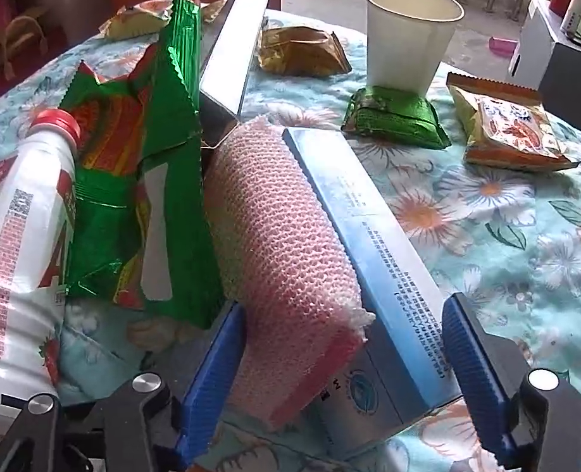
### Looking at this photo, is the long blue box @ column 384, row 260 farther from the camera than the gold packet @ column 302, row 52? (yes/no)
No

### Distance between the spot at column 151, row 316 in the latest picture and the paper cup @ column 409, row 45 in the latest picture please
~24 cm

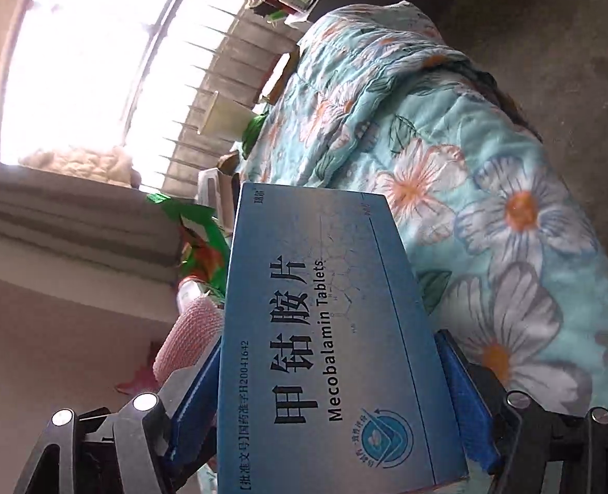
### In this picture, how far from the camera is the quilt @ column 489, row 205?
~13 cm

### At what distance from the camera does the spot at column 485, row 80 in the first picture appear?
~29 cm

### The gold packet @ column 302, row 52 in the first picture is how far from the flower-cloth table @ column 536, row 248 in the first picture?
~24 cm

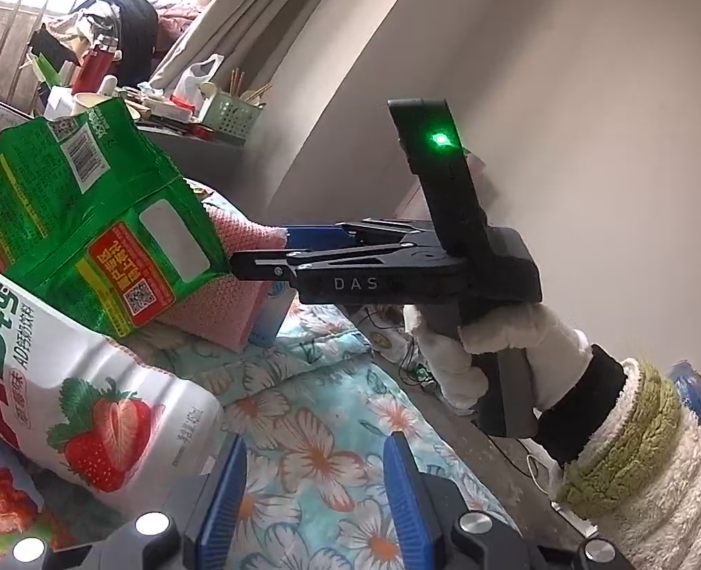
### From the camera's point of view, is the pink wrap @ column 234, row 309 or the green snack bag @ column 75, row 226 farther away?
The pink wrap

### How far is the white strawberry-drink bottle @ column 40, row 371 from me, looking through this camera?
~12 cm

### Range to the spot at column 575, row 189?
~151 cm

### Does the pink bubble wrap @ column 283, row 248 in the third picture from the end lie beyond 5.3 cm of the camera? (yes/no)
Yes

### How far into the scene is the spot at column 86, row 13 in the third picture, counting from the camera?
~111 cm

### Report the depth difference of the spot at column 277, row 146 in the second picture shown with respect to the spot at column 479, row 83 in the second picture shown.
~16 cm

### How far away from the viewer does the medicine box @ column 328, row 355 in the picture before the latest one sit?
~9 cm

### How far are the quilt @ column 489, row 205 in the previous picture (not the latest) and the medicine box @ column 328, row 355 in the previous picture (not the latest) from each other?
~10 cm

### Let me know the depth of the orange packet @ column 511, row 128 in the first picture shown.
~26 cm

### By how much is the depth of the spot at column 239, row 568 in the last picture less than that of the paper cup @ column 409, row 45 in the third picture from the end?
8 cm

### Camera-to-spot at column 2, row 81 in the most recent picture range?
~140 cm

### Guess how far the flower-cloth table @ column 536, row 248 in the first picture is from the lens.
~20 cm

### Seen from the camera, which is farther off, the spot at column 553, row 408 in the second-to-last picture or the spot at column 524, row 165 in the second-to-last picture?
The spot at column 524, row 165 in the second-to-last picture

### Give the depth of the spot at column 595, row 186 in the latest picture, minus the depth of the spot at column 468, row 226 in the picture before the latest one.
134 cm

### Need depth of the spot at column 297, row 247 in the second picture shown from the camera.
~12 cm

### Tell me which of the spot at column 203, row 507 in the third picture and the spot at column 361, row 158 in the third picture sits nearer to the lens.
The spot at column 203, row 507 in the third picture

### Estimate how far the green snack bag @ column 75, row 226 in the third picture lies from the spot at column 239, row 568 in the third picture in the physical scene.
~20 cm

